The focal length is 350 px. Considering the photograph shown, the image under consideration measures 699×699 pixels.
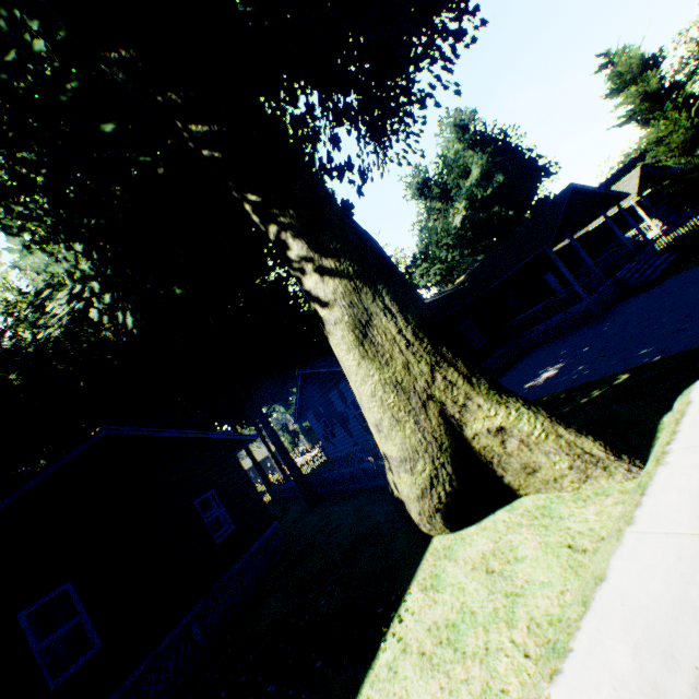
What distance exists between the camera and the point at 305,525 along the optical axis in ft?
51.0

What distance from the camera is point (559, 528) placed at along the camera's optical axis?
5.30m

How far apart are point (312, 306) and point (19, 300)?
13.5 meters

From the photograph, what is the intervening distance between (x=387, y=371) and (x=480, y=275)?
60.5 ft

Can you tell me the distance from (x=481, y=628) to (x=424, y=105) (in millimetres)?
21936

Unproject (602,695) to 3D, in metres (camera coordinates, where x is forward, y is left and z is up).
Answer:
(2.96, -2.14, -2.93)

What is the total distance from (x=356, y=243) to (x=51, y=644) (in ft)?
65.7

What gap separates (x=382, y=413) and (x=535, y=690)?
4939 millimetres

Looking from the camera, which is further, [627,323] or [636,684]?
[627,323]

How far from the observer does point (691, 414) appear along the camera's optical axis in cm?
567

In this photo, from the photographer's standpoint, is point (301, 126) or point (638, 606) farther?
point (301, 126)

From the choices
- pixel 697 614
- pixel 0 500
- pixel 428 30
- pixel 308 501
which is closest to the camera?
pixel 697 614

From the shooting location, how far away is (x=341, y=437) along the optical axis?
861 inches

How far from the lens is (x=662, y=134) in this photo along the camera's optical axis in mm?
22656

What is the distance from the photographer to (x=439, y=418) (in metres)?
7.23

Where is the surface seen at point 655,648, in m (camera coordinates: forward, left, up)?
(3.03, -2.66, -2.59)

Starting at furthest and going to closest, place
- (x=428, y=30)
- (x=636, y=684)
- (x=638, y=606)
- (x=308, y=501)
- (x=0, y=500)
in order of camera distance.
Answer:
1. (x=308, y=501)
2. (x=428, y=30)
3. (x=0, y=500)
4. (x=638, y=606)
5. (x=636, y=684)

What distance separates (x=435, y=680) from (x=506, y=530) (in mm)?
2666

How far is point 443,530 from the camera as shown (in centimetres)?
717

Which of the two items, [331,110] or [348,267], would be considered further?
[331,110]

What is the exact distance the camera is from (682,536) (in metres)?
3.83

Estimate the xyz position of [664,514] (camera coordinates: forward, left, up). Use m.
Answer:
(4.23, -3.81, -2.00)

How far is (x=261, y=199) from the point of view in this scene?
28.6 feet
